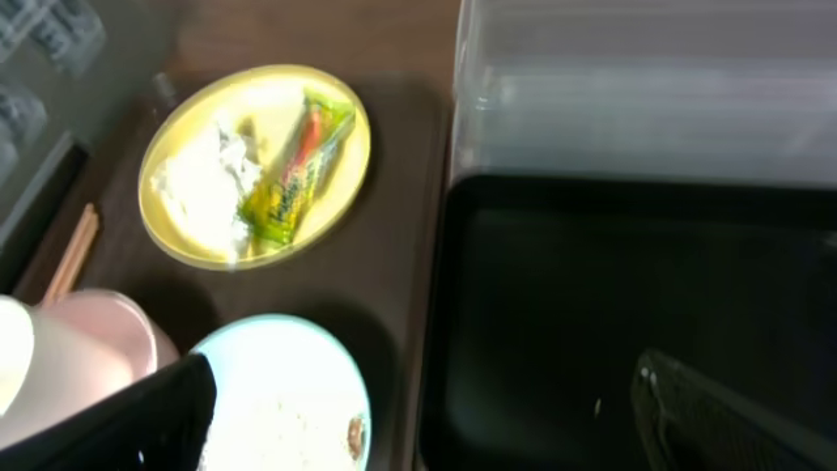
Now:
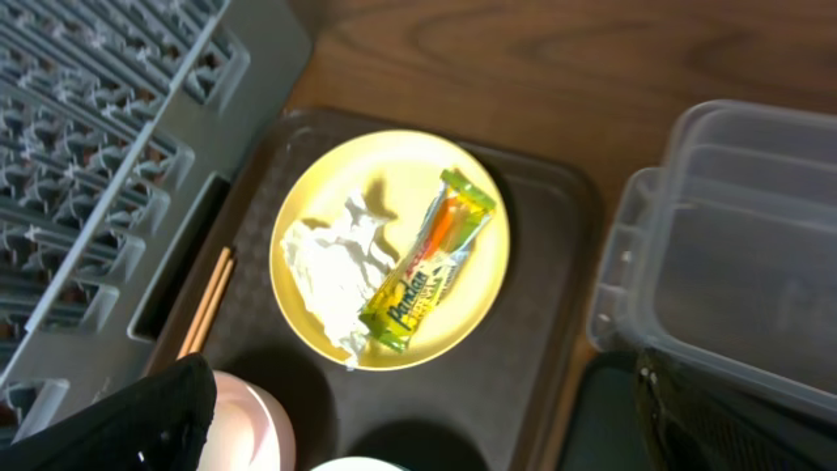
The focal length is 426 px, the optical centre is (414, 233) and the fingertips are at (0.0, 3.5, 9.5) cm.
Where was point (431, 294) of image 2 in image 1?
[306, 190]
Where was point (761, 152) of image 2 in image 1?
out of view
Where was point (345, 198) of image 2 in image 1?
[213, 129]
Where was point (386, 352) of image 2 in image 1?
[270, 250]
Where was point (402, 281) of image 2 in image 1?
[277, 184]
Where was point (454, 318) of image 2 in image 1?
[333, 207]
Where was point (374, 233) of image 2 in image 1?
[246, 153]
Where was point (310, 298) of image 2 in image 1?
[184, 221]
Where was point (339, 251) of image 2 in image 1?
[210, 166]
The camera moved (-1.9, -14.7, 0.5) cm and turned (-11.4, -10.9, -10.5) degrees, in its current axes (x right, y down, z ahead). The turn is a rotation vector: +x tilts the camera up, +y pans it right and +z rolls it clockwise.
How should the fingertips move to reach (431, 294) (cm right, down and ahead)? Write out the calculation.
Same point in image 1: (306, 190)
Lens distortion: small
Corrected for the turn = (306, 190) rotated by (11.4, 10.9, 10.5) degrees = (404, 92)
Shift in y = 92 − 294 = -202 px
Pixels from centre = 92 − 233 = -141 px
Depth = (focal length × move down − pixels from centre × move ahead) ÷ shift = (426 × (-14.7) − (-141) × 0.5) ÷ (-202) = (-6262.2 − (-70.5)) ÷ (-202) = -6191.7 ÷ (-202) = 30.7 cm
Right of the camera = (x − centre x) × depth ÷ focal length = (431 − 414) × 30.7 ÷ 426 = 1.2 cm
Down from the camera = (y − centre y) × depth ÷ focal length = (294 − 233) × 30.7 ÷ 426 = 4.4 cm
Offset = (right, down, depth) − fingertips = (1.2, 4.4, 30.7) − (0.0, 3.5, 9.5) = (1.2, 0.9, 21.2) cm
Would the fingertips close on that exact spot? no
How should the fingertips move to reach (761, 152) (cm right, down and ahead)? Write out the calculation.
Same point in image 1: out of view, so can't triangulate
Estimated depth ≈ 22.3 cm
Right of the camera ≈ 18.4 cm
Down from the camera ≈ -4.3 cm
Offset = (right, down, depth) − fingertips = (18.4, -4.3, 22.3) − (0.0, 3.5, 9.5) = (18.4, -7.8, 12.8) cm
Would the fingertips close on that exact spot? no
